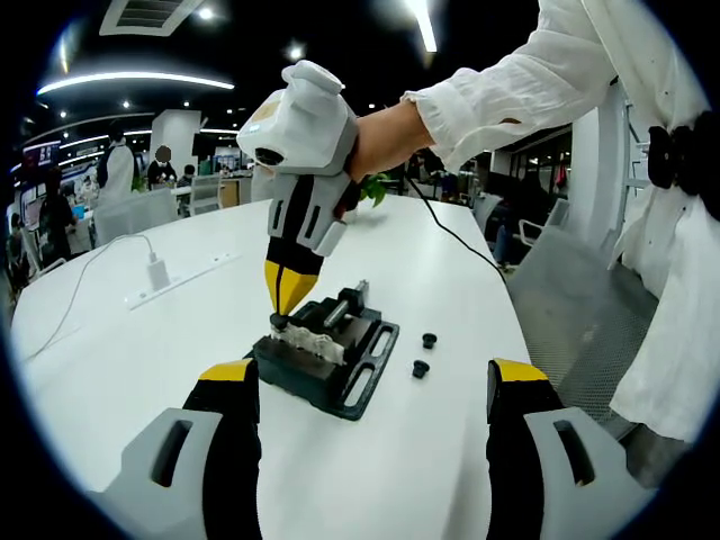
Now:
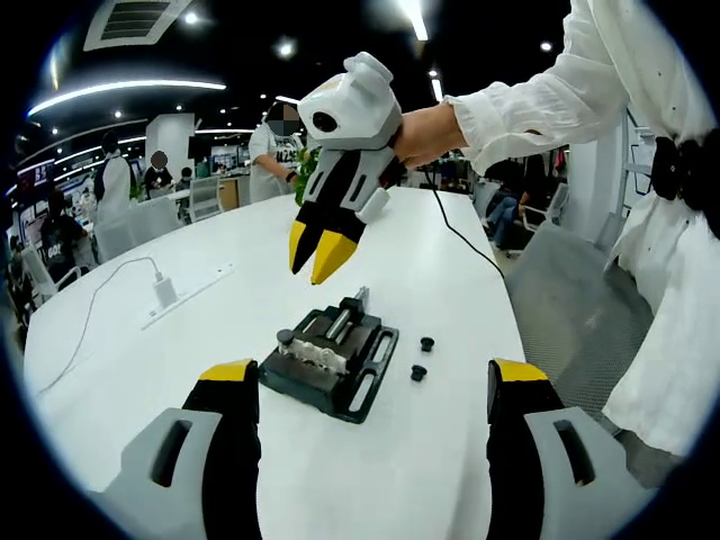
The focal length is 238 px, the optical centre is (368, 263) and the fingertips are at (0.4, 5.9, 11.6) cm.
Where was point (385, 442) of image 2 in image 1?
[383, 437]
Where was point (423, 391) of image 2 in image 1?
[424, 387]
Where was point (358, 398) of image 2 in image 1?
[355, 392]
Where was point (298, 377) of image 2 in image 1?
[291, 364]
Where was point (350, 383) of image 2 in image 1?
[347, 374]
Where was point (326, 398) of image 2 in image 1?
[321, 387]
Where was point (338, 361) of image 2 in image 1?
[334, 350]
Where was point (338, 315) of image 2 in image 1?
[336, 305]
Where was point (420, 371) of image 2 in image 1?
[422, 367]
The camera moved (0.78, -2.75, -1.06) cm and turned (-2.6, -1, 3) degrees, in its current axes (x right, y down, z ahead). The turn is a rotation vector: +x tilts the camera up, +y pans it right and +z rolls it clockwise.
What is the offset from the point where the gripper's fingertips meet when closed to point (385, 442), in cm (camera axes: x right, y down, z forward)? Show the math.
Match in image 1: (383, 437)
Lens distortion: too large to triangulate
Depth ≈ 17.6 cm
Right of the camera ≈ 1.6 cm
Down from the camera ≈ 16.8 cm
From the fingertips = (right, down, depth) − fingertips = (1.6, 16.8, 17.6) − (0.4, 5.9, 11.6) = (1.2, 10.9, 6.0) cm
Would the fingertips close on that exact spot? no
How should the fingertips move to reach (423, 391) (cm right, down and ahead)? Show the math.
Match in image 1: (424, 387)
Lens distortion: too large to triangulate
Depth ≈ 23.5 cm
Right of the camera ≈ 6.2 cm
Down from the camera ≈ 14.5 cm
From the fingertips = (right, down, depth) − fingertips = (6.2, 14.5, 23.5) − (0.4, 5.9, 11.6) = (5.8, 8.6, 11.9) cm
Would the fingertips close on that exact spot? no
